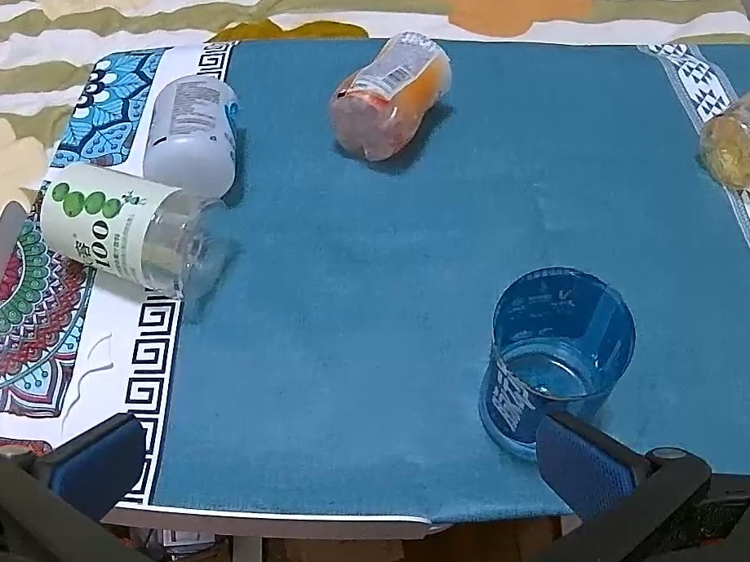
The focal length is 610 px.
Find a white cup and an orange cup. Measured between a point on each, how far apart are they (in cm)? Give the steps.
White cup: at (194, 134), depth ~ 35.6 cm
Orange cup: at (394, 97), depth ~ 37.2 cm
Difference across the image ~ 12.6 cm
Depth difference = 37.2 - 35.6 = 1.6 cm
Total distance = sqrt(difference across the image**2 + depth difference**2) = sqrt(12.6**2 + 1.6**2) = 12.7 cm
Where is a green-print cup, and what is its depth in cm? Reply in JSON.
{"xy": [133, 232], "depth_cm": 31.7}
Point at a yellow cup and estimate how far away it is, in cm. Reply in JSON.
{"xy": [749, 138], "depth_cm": 35.1}
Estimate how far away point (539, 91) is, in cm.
45.3
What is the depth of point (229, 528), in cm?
28.6
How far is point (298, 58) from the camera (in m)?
0.484
